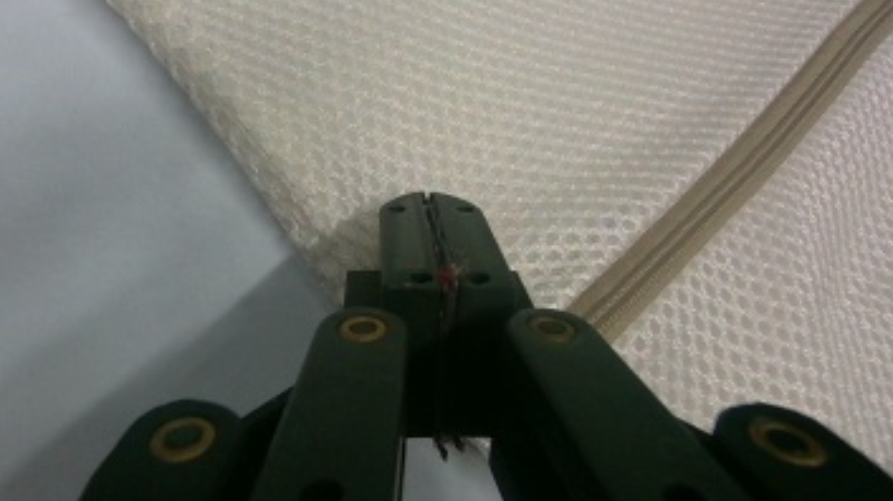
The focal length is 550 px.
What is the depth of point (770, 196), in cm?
14.3
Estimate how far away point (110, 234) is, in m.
0.10
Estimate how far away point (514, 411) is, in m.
0.07
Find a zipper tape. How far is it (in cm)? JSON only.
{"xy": [750, 150], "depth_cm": 14.5}
